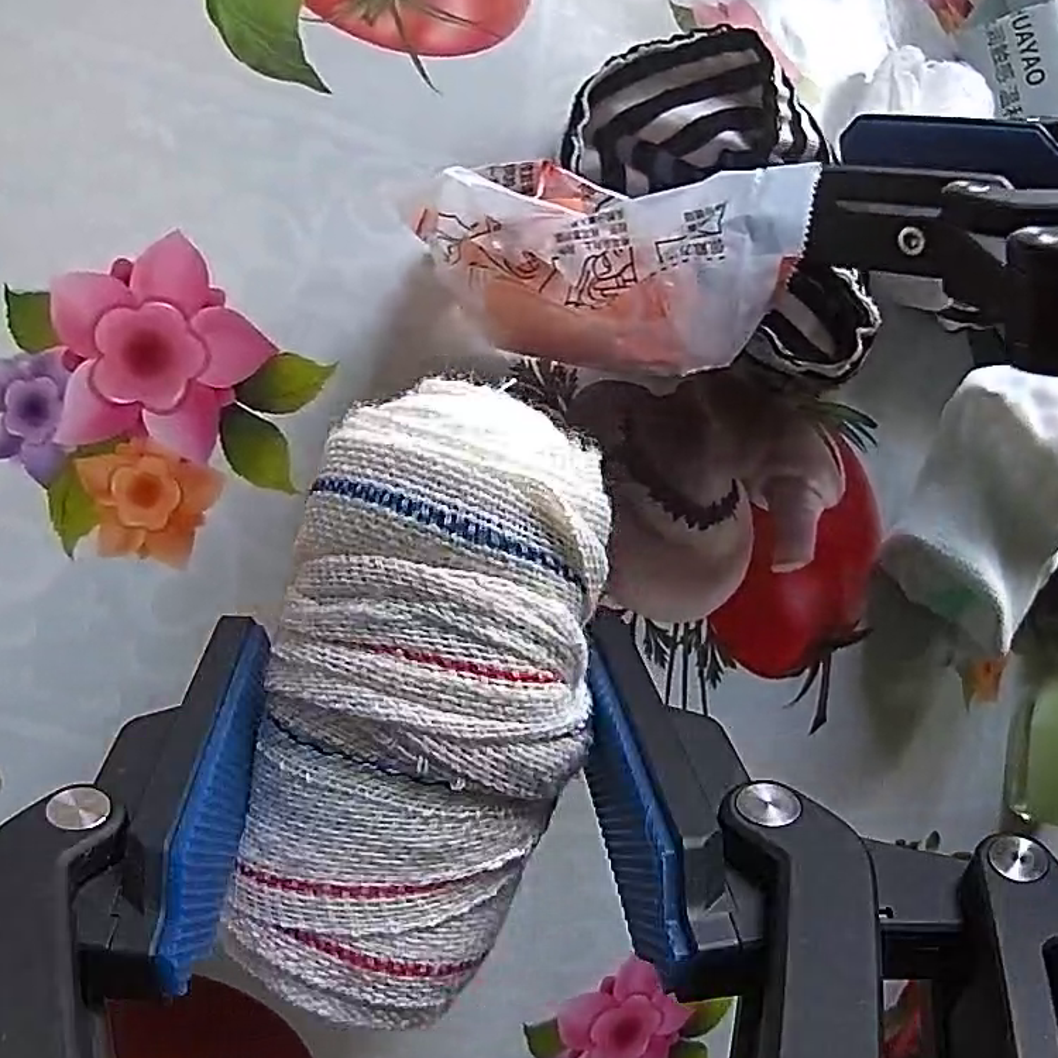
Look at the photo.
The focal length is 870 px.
The maximum extent of the plastic bag located at (570, 272) is roughly 6.0 cm.
In the depth comparison of the white cloth located at (985, 528) and the plastic bag located at (570, 272), the closer one is the plastic bag.
The distance separating the plastic bag located at (570, 272) and the white cloth located at (985, 528) is roughly 13.8 cm.
